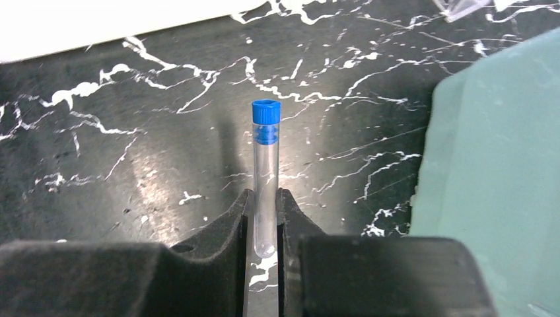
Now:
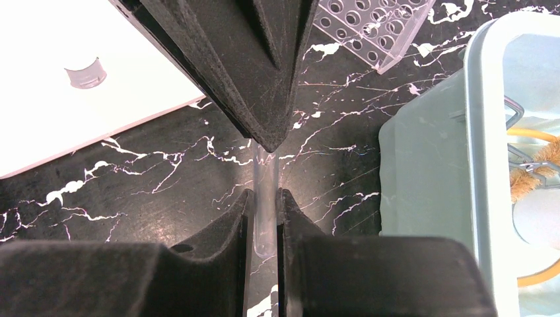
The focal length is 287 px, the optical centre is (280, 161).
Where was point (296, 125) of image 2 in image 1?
[347, 64]
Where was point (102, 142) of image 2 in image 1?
[124, 42]
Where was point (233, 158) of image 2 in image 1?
[273, 89]
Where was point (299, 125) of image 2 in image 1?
[351, 65]
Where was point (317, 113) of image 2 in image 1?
[373, 55]
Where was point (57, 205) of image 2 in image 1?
[65, 108]
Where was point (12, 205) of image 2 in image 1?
[11, 98]
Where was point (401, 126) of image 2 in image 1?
[474, 81]
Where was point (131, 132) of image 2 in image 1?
[160, 35]
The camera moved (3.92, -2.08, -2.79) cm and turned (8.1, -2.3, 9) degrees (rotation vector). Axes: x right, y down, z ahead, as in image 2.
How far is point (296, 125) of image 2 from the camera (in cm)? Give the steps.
In image 1: (347, 64)
Lens distortion: small
Without the rotation = (347, 64) rotated by (-8.1, 2.3, -9) degrees = (344, 97)
Parallax in x = 344 - 296 = 48 px
Pixels from centre = 344 - 280 = 64 px
Depth = (focal length * move right - pixels from centre * move ahead) / parallax = (287 * 3.92 - 64 * (-2.79)) / 48 = (1125.04 - (-178.56)) / 48 = 1303.6 / 48 = 27.2 cm
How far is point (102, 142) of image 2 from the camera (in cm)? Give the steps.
In image 1: (124, 42)
Lens distortion: small
Without the rotation = (124, 42) rotated by (-8.1, 2.3, -9) degrees = (132, 112)
Parallax in x = 132 - 102 = 30 px
Pixels from centre = 132 - 280 = -148 px
Depth = (focal length * move right - pixels from centre * move ahead) / parallax = (287 * 3.92 - (-148) * (-2.79)) / 30 = (1125.04 - 412.92) / 30 = 712.12 / 30 = 23.7 cm
